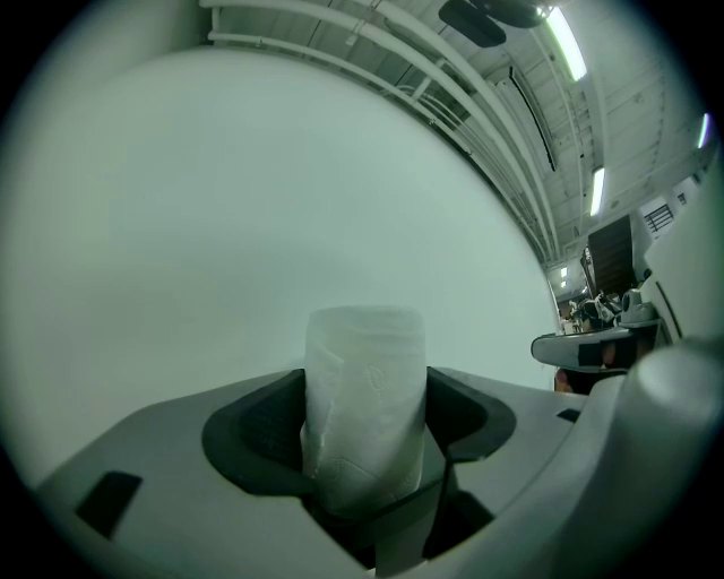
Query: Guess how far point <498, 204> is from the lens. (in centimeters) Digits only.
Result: 123
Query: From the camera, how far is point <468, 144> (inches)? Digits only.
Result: 41
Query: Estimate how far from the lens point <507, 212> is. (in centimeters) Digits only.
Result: 147
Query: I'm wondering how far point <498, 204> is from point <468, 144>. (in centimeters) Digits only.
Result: 59
